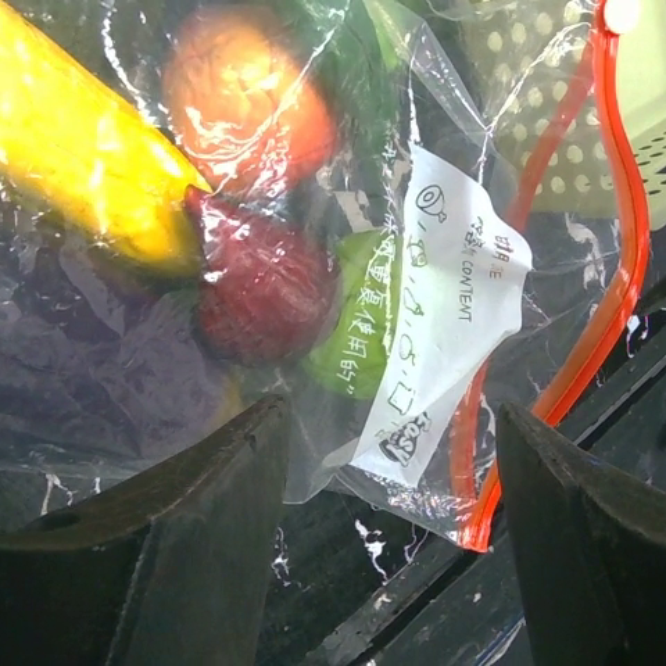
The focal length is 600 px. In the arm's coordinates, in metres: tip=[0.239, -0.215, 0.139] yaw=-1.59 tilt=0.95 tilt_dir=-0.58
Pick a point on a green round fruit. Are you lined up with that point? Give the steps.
Green round fruit: pixel (347, 361)
Where the gripper would land, going straight down: (285, 376)
Offset right in the image ≈ 0.018 m
Offset up in the image ≈ 0.004 m
Image right, in the arm's axes = (cos(yaw), sin(yaw)) = (cos(-1.59), sin(-1.59)) = (-0.019, -1.000)
Image up, in the arm's axes = (-sin(yaw), cos(yaw)) = (1.000, -0.019)
Move = offset right * image right + offset up * image up = 0.018 * (-0.019, -1.000) + 0.004 * (1.000, -0.019) = (0.004, -0.018) m
Goal = tip + move = (0.239, -0.215) + (0.004, -0.018) = (0.243, -0.233) m
Distance to move = sqrt(0.004^2 + (-0.018)^2) = 0.018 m
Lined up (within 0.02 m)? 0.018 < 0.02, so yes
